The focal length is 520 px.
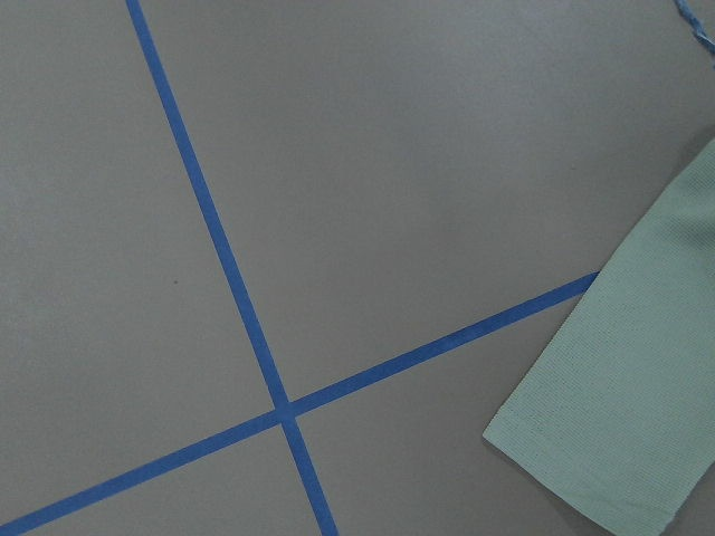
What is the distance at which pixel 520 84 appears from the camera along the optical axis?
0.39m

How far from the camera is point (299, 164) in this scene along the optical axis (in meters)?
0.38

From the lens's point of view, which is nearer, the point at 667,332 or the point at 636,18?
the point at 667,332

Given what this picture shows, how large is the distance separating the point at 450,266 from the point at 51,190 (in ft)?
0.97

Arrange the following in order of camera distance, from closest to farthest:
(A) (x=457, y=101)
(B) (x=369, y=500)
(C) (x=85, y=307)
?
(B) (x=369, y=500), (C) (x=85, y=307), (A) (x=457, y=101)

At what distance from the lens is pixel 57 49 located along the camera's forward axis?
1.330ft

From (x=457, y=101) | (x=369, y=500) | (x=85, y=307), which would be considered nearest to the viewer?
(x=369, y=500)

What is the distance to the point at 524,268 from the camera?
0.36 metres

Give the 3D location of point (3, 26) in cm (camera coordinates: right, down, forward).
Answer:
(-28.3, -19.6, 41.1)

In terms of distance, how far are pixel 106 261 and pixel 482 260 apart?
0.26 m

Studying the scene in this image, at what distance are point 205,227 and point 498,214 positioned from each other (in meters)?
0.21

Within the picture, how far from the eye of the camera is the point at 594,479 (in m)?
0.33

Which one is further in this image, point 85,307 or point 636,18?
point 636,18

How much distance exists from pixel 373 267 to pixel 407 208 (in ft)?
0.16

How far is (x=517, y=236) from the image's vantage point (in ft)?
1.20

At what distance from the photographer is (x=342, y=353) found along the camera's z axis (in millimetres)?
351

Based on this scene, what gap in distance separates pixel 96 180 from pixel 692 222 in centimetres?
42.7

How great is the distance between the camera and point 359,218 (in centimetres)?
37.1

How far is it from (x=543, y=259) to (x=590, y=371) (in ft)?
0.26

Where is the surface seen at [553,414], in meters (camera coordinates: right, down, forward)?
(0.127, 0.094, 0.338)

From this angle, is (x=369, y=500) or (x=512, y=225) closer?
(x=369, y=500)

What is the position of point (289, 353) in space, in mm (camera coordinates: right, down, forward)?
(-46, 56, 352)

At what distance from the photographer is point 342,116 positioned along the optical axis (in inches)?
15.31
